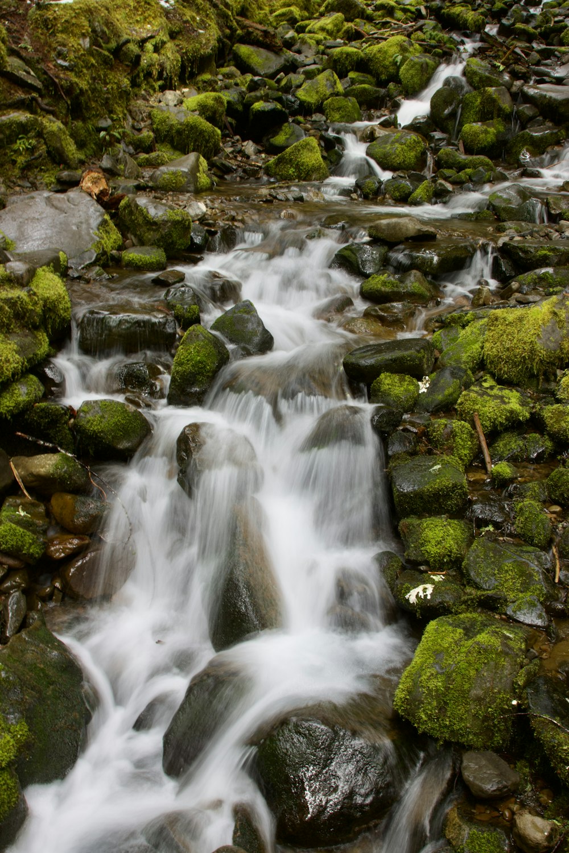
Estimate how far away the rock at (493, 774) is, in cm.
276.2
